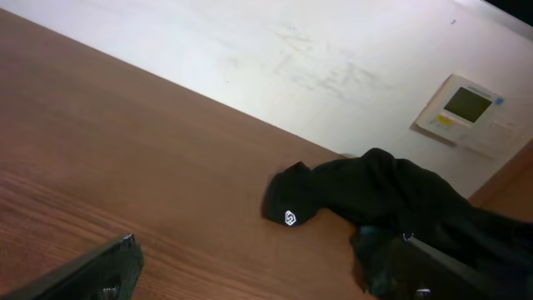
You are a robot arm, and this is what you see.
Operator: Which way is the dark garment at pixel (386, 194) from the fingertips, left or right, and how far? Use a full sentence.
Robot: The TCP must translate sideways to align with the dark garment at pixel (386, 194), by 194 mm right.
Operator: How much farther forward along the gripper's axis is the dark garment at pixel (386, 194) than the fingertips? Use a full sentence.
Robot: In the gripper's forward direction, the gap from the tips to the dark garment at pixel (386, 194) measures 293 mm.
